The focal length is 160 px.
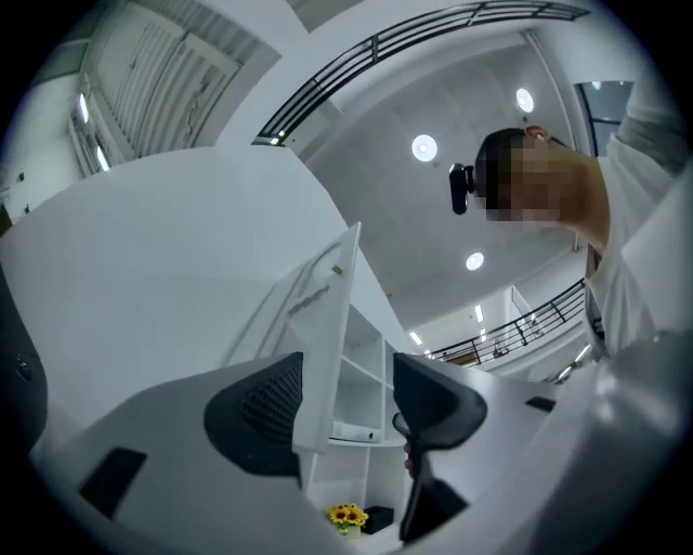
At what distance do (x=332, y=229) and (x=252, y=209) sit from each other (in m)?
0.97

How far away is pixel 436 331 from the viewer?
21.024 ft

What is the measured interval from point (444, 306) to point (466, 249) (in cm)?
232.2

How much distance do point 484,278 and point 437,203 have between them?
3178 millimetres

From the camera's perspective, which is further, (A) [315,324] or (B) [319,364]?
(A) [315,324]

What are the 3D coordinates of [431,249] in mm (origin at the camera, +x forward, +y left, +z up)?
(4902, -2648, 834)

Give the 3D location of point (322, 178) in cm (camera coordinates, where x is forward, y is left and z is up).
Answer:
(426.2, 76.6, 279.7)

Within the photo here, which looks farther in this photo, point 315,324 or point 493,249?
point 493,249

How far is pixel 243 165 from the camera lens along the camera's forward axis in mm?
975

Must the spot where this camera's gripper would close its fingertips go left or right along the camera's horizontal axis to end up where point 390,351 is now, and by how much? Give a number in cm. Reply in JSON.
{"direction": "right", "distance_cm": 29.4}

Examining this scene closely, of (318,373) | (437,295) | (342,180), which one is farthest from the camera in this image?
(437,295)

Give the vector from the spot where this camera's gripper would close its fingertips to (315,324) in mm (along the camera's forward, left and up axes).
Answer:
(194, 72, -40)

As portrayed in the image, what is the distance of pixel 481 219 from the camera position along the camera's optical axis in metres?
3.97

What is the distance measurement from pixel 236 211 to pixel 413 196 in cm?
454.1

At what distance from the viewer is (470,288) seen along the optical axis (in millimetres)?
5145

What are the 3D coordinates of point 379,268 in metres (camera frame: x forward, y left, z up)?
(5.683, -1.075, 0.266)

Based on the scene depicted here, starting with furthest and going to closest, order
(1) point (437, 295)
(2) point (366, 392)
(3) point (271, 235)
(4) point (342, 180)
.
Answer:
1. (1) point (437, 295)
2. (4) point (342, 180)
3. (3) point (271, 235)
4. (2) point (366, 392)

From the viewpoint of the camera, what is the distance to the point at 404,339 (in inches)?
84.17

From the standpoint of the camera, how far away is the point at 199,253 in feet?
1.81

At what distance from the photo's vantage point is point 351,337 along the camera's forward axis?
107.6cm

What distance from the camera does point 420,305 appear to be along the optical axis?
19.744 feet

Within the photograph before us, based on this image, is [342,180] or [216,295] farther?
[342,180]

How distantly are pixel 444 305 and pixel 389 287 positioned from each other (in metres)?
2.29

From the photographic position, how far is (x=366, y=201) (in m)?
4.50

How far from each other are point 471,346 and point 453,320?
216.9 cm

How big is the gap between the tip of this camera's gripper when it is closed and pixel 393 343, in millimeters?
1909

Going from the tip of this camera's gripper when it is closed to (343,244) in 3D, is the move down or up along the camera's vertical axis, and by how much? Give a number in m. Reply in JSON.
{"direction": "up", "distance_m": 0.157}
